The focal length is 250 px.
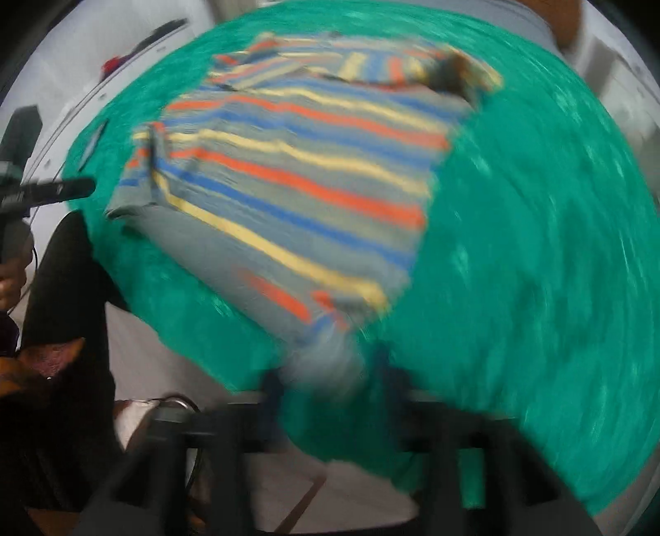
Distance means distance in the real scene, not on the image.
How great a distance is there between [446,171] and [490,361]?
0.130 metres

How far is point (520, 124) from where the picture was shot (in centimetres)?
17.6

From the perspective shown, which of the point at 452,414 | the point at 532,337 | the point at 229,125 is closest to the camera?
the point at 452,414

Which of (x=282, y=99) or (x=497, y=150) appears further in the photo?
(x=282, y=99)

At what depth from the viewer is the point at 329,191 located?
0.151 m

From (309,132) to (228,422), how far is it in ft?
0.622

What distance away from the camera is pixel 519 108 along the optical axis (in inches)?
7.37

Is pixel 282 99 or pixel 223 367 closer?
pixel 223 367

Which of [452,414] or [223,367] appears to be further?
[223,367]

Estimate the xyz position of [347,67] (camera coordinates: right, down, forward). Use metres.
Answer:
(0.015, -0.247, 0.214)

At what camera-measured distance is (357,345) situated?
133 mm

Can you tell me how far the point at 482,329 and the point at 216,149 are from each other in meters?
0.240

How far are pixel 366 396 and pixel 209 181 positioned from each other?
0.184 metres

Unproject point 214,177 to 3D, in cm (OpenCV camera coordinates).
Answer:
(-9.2, -8.2, 16.8)

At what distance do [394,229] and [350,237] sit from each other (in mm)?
26

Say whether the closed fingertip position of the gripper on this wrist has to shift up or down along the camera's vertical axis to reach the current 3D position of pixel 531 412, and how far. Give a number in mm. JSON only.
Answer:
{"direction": "down", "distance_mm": 43}

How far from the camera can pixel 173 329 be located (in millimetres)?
174

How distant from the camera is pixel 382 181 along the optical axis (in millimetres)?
149

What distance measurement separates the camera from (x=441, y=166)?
0.157m

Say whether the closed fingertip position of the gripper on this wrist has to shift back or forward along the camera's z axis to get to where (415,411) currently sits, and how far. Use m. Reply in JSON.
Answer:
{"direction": "back", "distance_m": 0.051}

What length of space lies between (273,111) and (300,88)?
0.168ft

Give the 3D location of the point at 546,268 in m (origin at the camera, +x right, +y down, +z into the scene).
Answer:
(0.145, -0.010, 0.129)

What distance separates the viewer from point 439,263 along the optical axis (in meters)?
0.139

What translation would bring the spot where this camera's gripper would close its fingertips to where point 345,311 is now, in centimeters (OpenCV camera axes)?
(0.5, -2.1, 0.9)

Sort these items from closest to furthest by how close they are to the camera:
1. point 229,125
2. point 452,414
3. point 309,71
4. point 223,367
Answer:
1. point 452,414
2. point 223,367
3. point 229,125
4. point 309,71

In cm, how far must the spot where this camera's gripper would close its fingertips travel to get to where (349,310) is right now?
2.5

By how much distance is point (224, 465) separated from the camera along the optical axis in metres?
0.050
